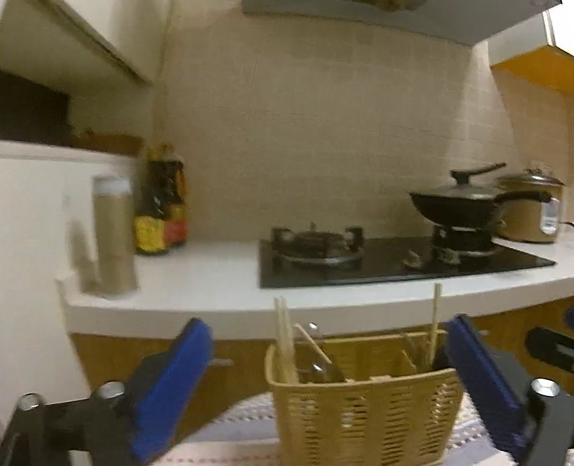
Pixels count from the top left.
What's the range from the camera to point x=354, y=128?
1.005 meters
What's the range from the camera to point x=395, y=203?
1.065 meters
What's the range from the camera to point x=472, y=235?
0.791 meters
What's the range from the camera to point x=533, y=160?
1.064 meters
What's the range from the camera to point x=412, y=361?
0.311 meters
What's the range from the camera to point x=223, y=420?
0.397 meters
